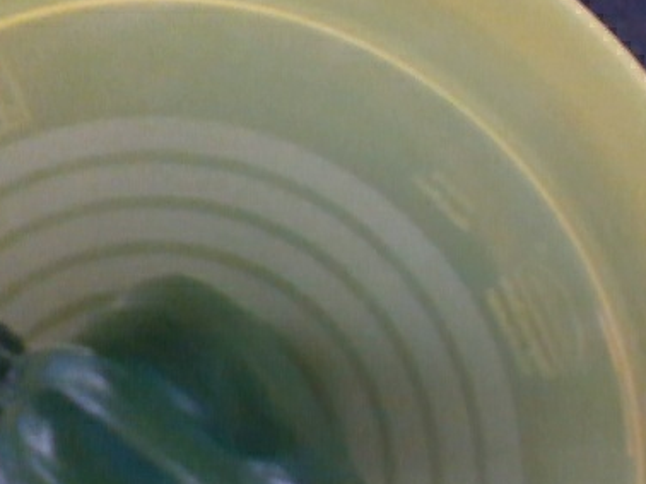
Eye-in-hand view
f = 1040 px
Q: How much larger is the depth of the surface at 535,313 than that of the surface at 57,435?
A: 34 millimetres
Q: What's the depth to the yellow plate seen at 634,371?
A: 149 millimetres
Q: Please report the distance between the lens and the surface at 303,377.
A: 157 millimetres
Q: If I'm looking through this camera, how far away is the surface at 152,50?
A: 164 millimetres
